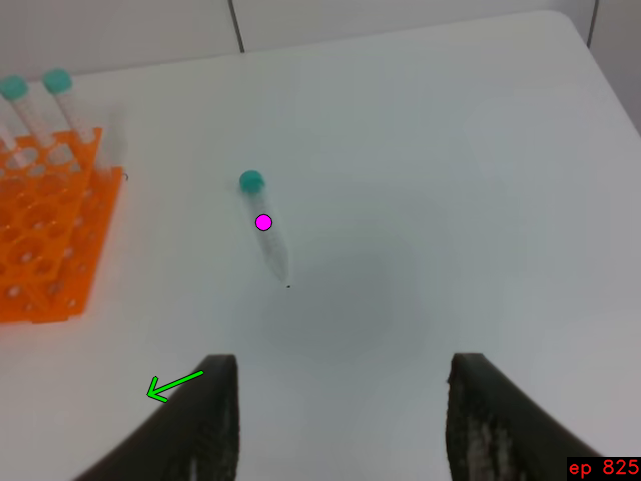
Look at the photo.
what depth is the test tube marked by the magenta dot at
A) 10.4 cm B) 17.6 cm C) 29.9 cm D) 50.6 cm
D

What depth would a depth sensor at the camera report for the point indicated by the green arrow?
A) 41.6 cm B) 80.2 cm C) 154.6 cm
A

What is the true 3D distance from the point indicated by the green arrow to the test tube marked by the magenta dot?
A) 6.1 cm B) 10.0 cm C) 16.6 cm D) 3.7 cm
C

